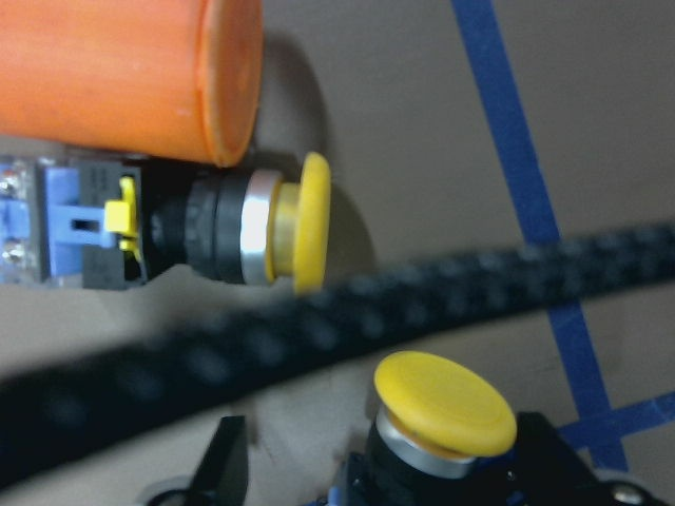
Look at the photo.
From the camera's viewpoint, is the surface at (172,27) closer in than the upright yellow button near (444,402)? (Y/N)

Y

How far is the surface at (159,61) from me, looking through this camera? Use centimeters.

9.3 centimeters

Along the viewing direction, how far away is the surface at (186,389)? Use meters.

0.148 meters

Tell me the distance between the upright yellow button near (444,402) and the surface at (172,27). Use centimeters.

10.3 centimeters

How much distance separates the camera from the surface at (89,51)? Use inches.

3.6 inches

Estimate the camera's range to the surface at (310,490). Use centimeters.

15.9 centimeters

